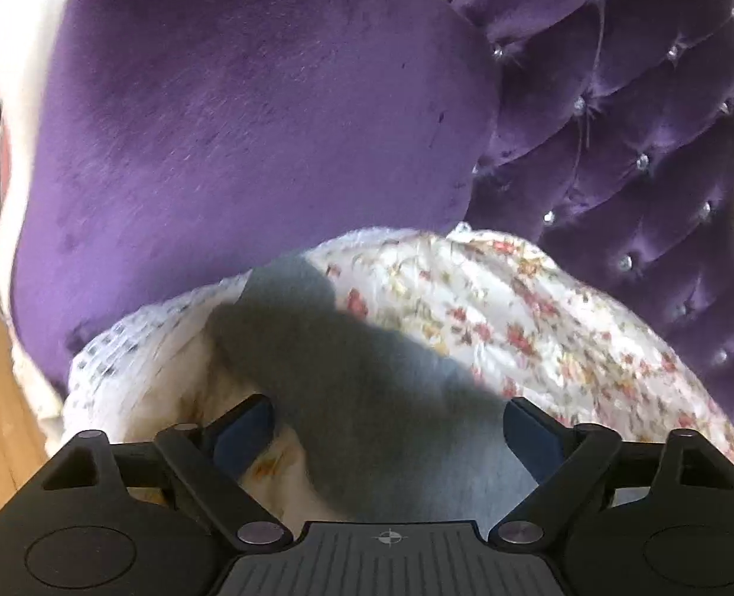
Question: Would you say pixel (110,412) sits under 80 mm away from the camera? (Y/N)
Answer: N

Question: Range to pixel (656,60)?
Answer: 325 mm

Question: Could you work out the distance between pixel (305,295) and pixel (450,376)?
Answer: 79 mm

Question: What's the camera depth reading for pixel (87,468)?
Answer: 77 mm

